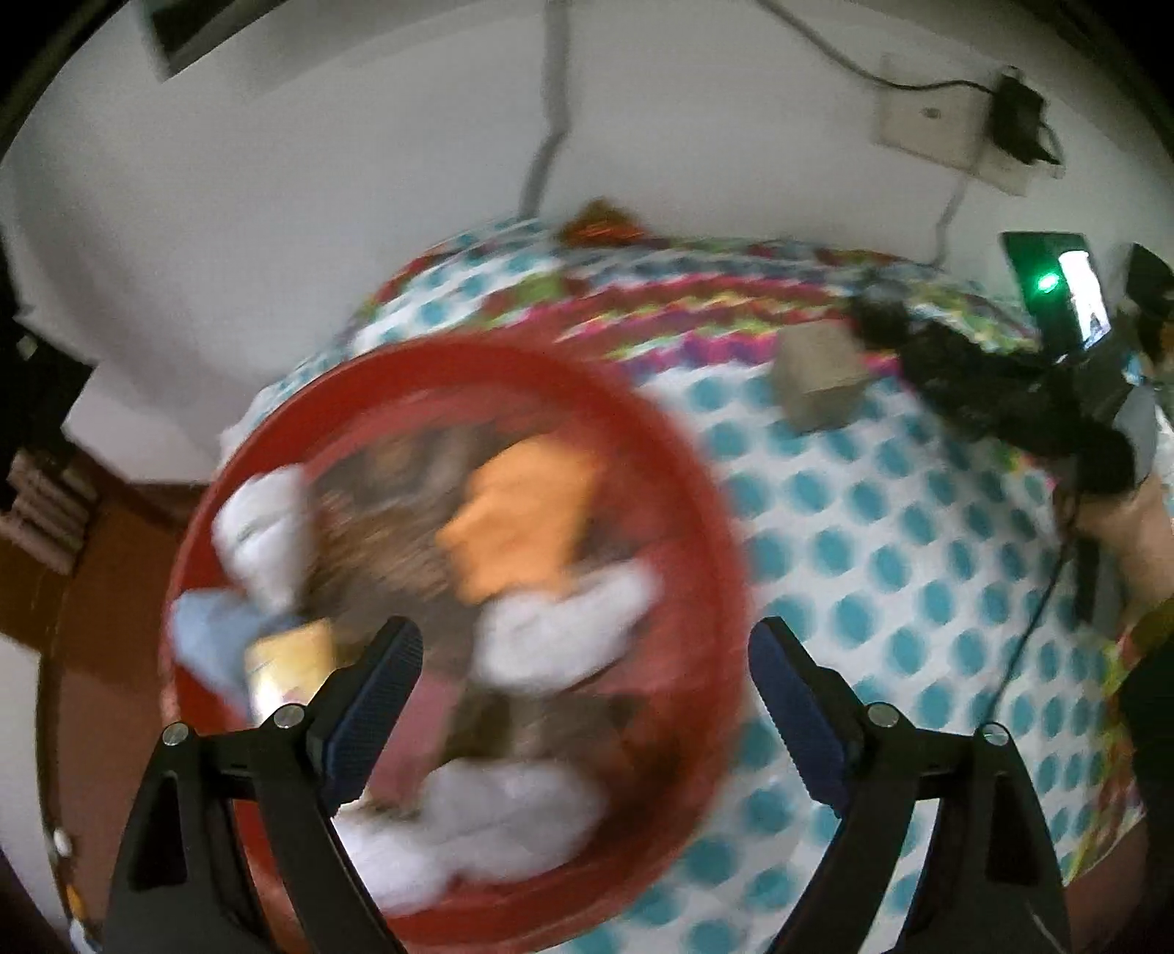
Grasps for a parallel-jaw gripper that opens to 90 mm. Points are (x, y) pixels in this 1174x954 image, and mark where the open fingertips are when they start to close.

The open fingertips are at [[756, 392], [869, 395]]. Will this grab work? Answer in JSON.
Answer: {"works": true}

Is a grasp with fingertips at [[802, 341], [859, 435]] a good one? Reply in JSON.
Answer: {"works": true}

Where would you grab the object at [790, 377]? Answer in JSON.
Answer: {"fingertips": [[746, 357], [878, 409]]}

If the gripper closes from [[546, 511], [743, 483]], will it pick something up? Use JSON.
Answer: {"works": false, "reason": "finger_hits_object"}

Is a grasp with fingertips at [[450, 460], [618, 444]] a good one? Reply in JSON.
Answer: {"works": false, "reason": "slips"}

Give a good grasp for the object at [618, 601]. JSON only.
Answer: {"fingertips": [[429, 550], [626, 534]]}

